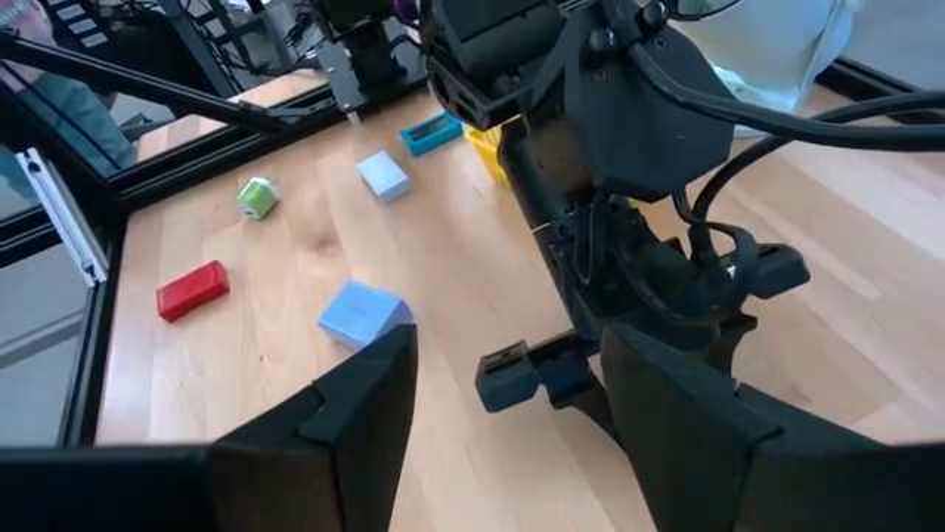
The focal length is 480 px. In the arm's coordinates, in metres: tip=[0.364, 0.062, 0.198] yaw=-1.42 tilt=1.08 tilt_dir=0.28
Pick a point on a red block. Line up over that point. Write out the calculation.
Red block: at (201, 285)
Going straight down, the gripper lands: below the picture
Error right in the picture: about -0.315 m
Error up in the picture: about 0.216 m
Picture right, in the arm's axes = (cos(yaw), sin(yaw)) = (cos(-1.42), sin(-1.42)) = (0.150, -0.989)
Picture up, in the arm's axes = (-sin(yaw), cos(yaw)) = (0.989, 0.150)
Move = error right * picture right + error up * picture up = -0.315 * (0.150, -0.989) + 0.216 * (0.989, 0.150) = (0.166, 0.344) m
New position = tip + move = (0.364, 0.062) + (0.166, 0.344) = (0.530, 0.406) m
Length of the move = sqrt(0.166^2 + 0.344^2) = 0.382 m
Already lined up (within 0.02 m)? 0.382 >= 0.02, so no
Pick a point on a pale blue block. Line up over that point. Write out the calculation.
Pale blue block: at (386, 178)
Going straight down, the gripper lands: below the picture
Error right in the picture: about -0.145 m
Error up in the picture: about 0.321 m
Picture right, in the arm's axes = (cos(yaw), sin(yaw)) = (cos(-1.42), sin(-1.42)) = (0.150, -0.989)
Picture up, in the arm's axes = (-sin(yaw), cos(yaw)) = (0.989, 0.150)
Move = error right * picture right + error up * picture up = -0.145 * (0.150, -0.989) + 0.321 * (0.989, 0.150) = (0.296, 0.192) m
New position = tip + move = (0.364, 0.062) + (0.296, 0.192) = (0.660, 0.254) m
Length of the move = sqrt(0.296^2 + 0.192^2) = 0.353 m
Already lined up (within 0.02 m)? 0.353 >= 0.02, so no
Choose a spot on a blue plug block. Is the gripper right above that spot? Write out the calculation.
Blue plug block: at (365, 311)
Going straight down, the gripper lands: below the picture
Error right in the picture: about -0.139 m
Error up in the picture: about 0.155 m
Picture right, in the arm's axes = (cos(yaw), sin(yaw)) = (cos(-1.42), sin(-1.42)) = (0.150, -0.989)
Picture up, in the arm's axes = (-sin(yaw), cos(yaw)) = (0.989, 0.150)
Move = error right * picture right + error up * picture up = -0.139 * (0.150, -0.989) + 0.155 * (0.989, 0.150) = (0.132, 0.161) m
New position = tip + move = (0.364, 0.062) + (0.132, 0.161) = (0.496, 0.223) m
Length of the move = sqrt(0.132^2 + 0.161^2) = 0.208 m
Lined up (within 0.02 m)? 0.208 >= 0.02, so no
